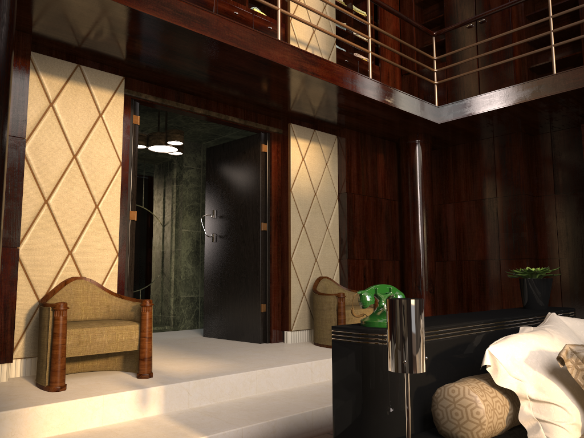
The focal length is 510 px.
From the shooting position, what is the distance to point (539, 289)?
2381 mm

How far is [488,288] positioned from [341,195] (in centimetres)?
175

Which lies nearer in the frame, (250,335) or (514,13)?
(250,335)

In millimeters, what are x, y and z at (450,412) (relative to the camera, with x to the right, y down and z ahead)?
(435, 532, 1389)

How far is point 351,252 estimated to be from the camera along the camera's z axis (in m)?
4.61

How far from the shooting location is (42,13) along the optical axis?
2668 millimetres

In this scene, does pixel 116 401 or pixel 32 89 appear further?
pixel 32 89

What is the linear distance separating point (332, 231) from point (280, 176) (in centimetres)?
69

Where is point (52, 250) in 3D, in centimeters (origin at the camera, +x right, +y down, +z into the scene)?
(-140, 18, 295)

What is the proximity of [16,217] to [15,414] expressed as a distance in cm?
111

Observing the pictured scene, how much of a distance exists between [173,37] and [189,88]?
2.62 feet

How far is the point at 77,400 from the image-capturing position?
2.27m

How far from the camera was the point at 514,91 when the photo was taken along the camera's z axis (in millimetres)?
4119

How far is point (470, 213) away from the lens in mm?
5176

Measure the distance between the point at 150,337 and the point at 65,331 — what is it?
1.50 feet

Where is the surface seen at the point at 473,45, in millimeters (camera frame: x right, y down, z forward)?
(1597, -1532, 4461)

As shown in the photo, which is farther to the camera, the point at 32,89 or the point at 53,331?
the point at 32,89

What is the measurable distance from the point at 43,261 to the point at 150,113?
2068 mm

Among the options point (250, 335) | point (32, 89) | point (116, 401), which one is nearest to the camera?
point (116, 401)

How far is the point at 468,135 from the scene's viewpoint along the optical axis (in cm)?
499

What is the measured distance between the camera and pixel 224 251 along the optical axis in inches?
179

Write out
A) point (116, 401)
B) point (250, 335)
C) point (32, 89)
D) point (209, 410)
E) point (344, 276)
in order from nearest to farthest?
point (116, 401) < point (209, 410) < point (32, 89) < point (250, 335) < point (344, 276)

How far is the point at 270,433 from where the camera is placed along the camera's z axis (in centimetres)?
241
